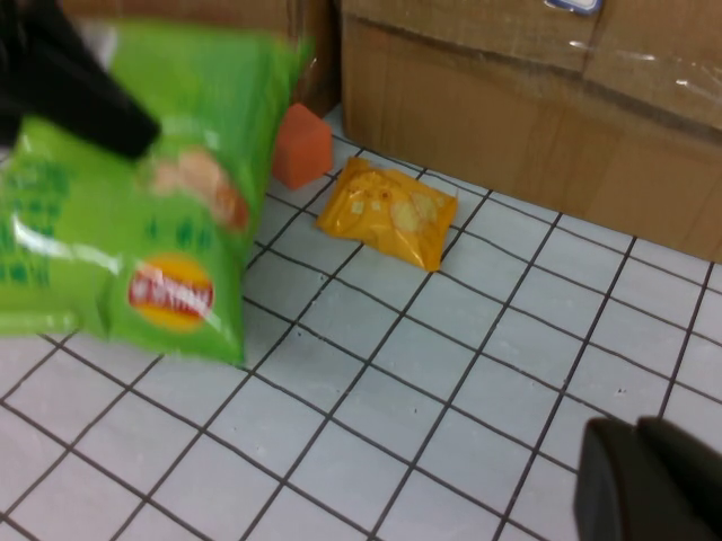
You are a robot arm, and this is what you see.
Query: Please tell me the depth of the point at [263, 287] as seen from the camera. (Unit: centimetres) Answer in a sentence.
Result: The depth of the point at [263, 287] is 39.2 cm.
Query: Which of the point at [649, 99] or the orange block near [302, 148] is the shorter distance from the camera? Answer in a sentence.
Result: In the depth comparison of the point at [649, 99] and the orange block near [302, 148], the closer one is the point at [649, 99].
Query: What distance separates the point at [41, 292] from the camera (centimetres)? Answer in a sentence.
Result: The point at [41, 292] lies at roughly 26.1 cm from the camera.
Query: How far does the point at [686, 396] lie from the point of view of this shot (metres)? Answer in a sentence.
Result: The point at [686, 396] appears at a camera distance of 0.361 m.
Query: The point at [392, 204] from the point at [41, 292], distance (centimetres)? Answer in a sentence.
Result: Between the point at [392, 204] and the point at [41, 292], the distance is 20.3 cm.
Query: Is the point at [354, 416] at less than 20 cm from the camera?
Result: no
